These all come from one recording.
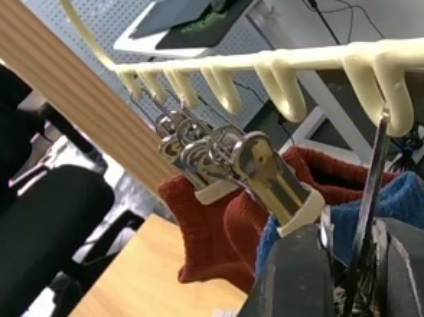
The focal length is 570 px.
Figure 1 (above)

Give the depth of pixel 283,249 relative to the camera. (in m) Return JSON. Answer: {"result_m": 0.083}
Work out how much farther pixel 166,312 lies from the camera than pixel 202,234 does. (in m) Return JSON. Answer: {"result_m": 0.288}
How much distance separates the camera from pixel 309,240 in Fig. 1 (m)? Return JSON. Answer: {"result_m": 0.085}
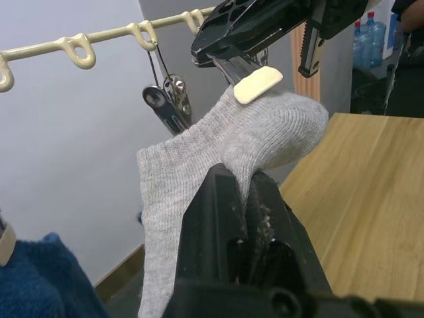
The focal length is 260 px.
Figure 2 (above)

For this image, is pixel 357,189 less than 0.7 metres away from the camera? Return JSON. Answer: {"result": true}
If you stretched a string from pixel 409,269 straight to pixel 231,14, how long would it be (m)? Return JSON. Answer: {"result_m": 0.286}
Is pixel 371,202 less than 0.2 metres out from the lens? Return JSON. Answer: {"result": false}
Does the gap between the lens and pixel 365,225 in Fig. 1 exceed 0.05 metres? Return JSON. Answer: {"result": true}
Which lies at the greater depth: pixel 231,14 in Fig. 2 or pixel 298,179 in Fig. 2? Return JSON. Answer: {"result": "pixel 298,179 in Fig. 2"}
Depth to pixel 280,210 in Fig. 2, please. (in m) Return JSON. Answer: {"result_m": 0.070}
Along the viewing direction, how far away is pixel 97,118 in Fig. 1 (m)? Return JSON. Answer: {"result_m": 0.543}
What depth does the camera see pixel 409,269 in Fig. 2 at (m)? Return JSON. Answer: {"result_m": 0.250}
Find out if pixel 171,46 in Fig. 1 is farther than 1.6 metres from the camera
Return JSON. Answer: {"result": false}
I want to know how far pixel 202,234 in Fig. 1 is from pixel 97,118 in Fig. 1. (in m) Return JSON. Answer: {"result_m": 0.291}
